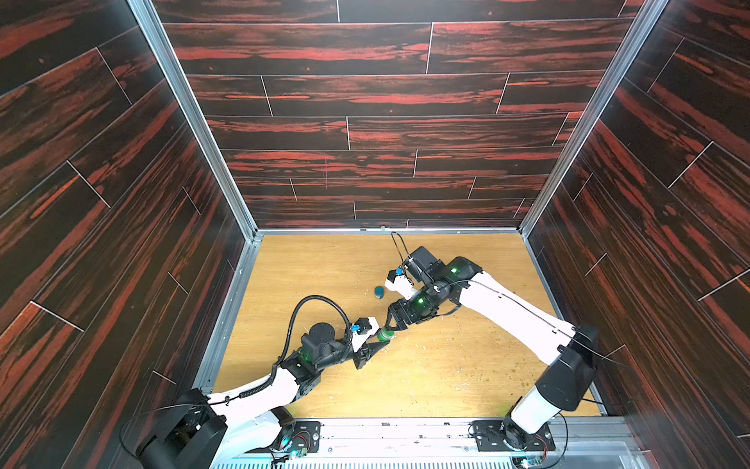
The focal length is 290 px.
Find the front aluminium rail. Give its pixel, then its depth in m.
(347, 442), 0.751 m
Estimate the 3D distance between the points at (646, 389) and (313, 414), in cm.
85.3
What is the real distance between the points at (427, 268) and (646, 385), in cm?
63.7
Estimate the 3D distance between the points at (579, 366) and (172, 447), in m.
0.616
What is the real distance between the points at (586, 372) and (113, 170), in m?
0.990
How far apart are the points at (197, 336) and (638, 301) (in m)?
1.247
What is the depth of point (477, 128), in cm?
90.4
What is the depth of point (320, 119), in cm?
87.7
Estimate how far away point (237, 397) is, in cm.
49.1
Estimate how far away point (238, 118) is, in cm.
87.0
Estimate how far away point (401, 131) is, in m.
0.903
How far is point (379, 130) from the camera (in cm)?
89.4
